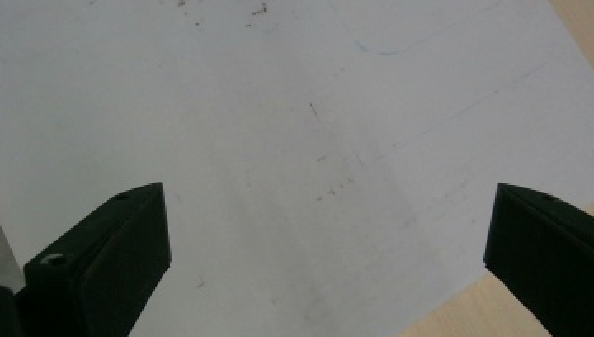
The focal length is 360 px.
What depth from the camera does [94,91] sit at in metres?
0.269

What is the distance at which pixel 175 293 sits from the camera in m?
0.248

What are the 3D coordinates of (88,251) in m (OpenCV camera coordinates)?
(-0.038, 0.015, 0.063)

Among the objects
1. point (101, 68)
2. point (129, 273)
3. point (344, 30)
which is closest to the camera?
point (129, 273)

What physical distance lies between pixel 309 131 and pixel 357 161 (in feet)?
0.148

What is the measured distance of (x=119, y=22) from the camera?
0.928 ft

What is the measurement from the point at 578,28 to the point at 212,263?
16.69 inches

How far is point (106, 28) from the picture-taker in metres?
0.280

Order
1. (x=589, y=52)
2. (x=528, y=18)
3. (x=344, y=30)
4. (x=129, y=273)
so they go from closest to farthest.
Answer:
(x=129, y=273) → (x=344, y=30) → (x=528, y=18) → (x=589, y=52)

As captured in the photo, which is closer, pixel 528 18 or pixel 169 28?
pixel 169 28

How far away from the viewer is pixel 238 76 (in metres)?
0.288

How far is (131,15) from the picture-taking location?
0.936 feet

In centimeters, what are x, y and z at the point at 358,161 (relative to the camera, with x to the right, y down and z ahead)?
(4.9, -0.6, 28.8)

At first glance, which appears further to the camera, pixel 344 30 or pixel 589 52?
pixel 589 52

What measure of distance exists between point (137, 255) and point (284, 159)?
206mm

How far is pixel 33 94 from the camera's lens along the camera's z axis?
262 mm

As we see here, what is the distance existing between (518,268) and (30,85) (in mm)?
319

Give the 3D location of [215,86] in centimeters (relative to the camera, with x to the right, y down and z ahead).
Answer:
(-6.4, -6.4, 28.3)

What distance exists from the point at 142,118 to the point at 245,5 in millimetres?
126

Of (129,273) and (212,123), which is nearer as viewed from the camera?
(129,273)

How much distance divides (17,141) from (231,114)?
6.07 inches

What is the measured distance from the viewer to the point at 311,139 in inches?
11.26

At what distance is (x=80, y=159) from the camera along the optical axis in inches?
10.12
